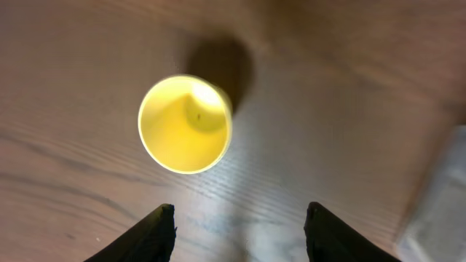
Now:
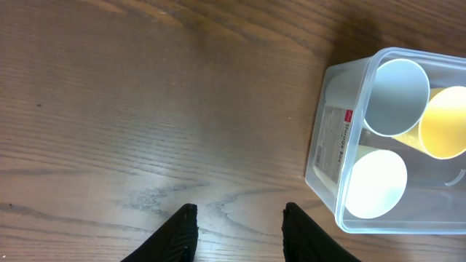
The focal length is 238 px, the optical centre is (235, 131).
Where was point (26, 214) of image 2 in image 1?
[118, 210]
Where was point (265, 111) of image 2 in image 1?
[360, 162]
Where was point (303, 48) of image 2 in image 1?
[427, 97]
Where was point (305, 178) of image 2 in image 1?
[394, 245]
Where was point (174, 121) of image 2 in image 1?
[258, 156]
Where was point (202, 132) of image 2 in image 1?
[285, 171]
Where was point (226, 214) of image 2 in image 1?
[292, 257]
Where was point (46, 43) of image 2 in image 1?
[157, 67]
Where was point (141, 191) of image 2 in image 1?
[214, 214]
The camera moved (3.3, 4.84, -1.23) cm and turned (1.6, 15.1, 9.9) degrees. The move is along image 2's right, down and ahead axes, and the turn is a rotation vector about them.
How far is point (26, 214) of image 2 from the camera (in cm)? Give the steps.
Match in image 1: (118, 210)
Lens distortion: small
Corrected for the turn = (118, 210) rotated by (-1.6, -15.1, -9.9) degrees = (45, 262)
Shift in y = 262 − 214 = 48 px
Pixels from centre = 262 − 131 = 131 px
Depth = (focal length × move down − pixels from centre × move ahead) ÷ shift = (238 × 4.84 − 131 × (-1.23)) ÷ 48 = (1151.92 − (-161.13)) ÷ 48 = 1313.05 ÷ 48 = 27.4 cm
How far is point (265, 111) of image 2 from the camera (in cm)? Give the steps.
Match in image 1: (360, 162)
Lens distortion: small
Corrected for the turn = (360, 162) rotated by (-1.6, -15.1, -9.9) degrees = (292, 151)
Shift in y = 151 − 111 = 40 px
Pixels from centre = 151 − 131 = 20 px
Depth = (focal length × move down − pixels from centre × move ahead) ÷ shift = (238 × 4.84 − 20 × (-1.23)) ÷ 40 = (1151.92 − (-24.6)) ÷ 40 = 1176.52 ÷ 40 = 29.4 cm
